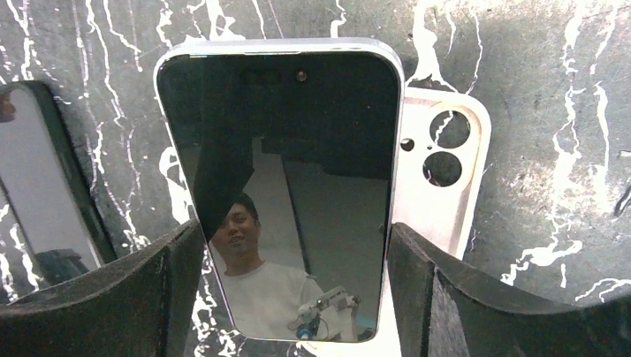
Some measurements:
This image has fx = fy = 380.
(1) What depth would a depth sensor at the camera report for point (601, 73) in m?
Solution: Roughly 0.138 meters.
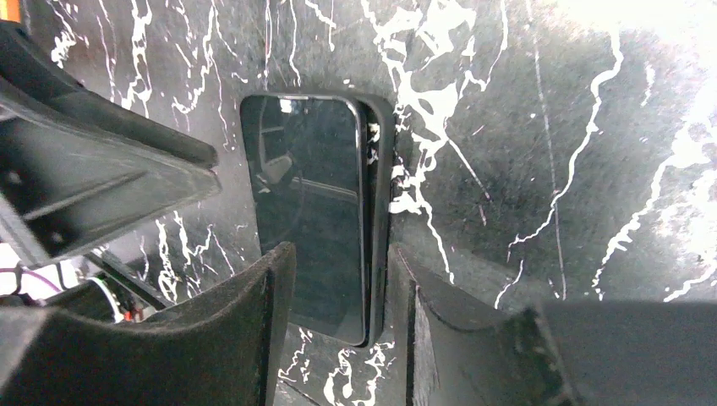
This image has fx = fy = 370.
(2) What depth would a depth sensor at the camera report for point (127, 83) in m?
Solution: Roughly 0.280 meters.
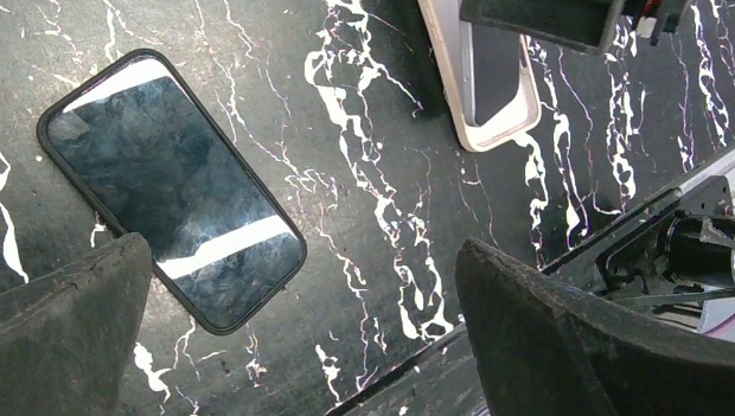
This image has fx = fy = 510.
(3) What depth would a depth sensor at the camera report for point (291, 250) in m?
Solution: Roughly 0.297 meters.
